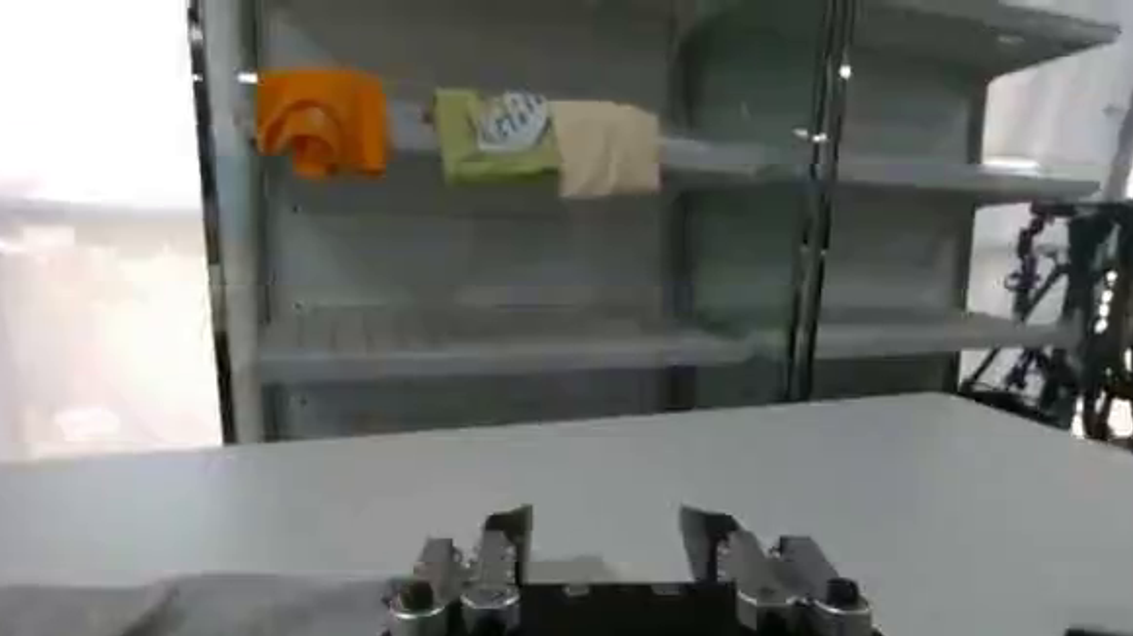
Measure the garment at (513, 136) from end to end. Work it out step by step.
Real size ≈ 18.7 cm
Opposite edges: (439, 136), (554, 136)
Size in the image = 554 − 439 = 115 px
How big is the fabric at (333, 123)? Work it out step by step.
Real size ≈ 18.1 cm
Opposite edges: (258, 123), (387, 123)
Size in the image = 387 − 258 = 129 px
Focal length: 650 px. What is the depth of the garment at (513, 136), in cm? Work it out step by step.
Distance from the camera = focal length × real size / size in the image = 650 × 18.7 / 115 = 105.7 cm
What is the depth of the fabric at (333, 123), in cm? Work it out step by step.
Distance from the camera = focal length × real size / size in the image = 650 × 18.1 / 129 = 91.2 cm
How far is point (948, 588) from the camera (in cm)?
35.0
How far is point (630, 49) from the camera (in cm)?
147.9
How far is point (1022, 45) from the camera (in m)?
1.502
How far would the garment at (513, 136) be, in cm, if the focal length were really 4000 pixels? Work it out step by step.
Distance from the camera = focal length × real size / size in the image = 4000 × 18.7 / 115 = 650.4 cm
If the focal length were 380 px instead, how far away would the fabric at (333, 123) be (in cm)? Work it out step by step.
Distance from the camera = focal length × real size / size in the image = 380 × 18.1 / 129 = 53.3 cm
